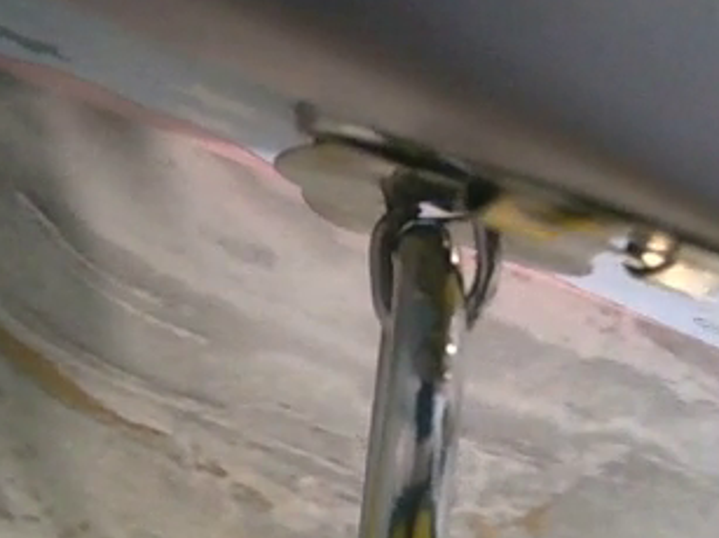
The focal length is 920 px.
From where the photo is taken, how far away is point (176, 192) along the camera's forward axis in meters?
0.094

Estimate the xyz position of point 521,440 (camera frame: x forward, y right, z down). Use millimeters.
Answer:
(116, 20, 22)

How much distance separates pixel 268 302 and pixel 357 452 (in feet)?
0.070

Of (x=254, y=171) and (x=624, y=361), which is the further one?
(x=624, y=361)

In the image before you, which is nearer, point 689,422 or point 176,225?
point 176,225

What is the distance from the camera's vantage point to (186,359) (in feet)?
0.318

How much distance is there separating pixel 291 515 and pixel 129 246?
36 mm

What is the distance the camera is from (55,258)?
0.090 metres

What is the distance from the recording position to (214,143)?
9.4 centimetres

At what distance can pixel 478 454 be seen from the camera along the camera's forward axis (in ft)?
0.373

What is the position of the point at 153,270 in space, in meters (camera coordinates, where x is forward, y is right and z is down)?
(0.094, -0.021, 0.000)

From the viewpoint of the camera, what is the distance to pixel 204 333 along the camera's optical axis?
9.8cm

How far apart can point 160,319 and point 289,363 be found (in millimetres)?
15

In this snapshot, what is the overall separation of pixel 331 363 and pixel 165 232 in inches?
0.95

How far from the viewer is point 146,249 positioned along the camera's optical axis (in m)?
0.094

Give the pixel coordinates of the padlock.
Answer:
[401,476]

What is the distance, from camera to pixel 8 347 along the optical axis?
89 mm
